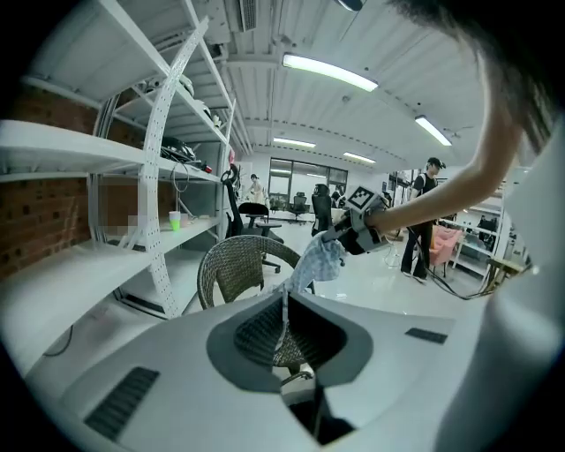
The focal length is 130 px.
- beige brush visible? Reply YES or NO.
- NO
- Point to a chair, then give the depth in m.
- (231, 264), 0.5 m
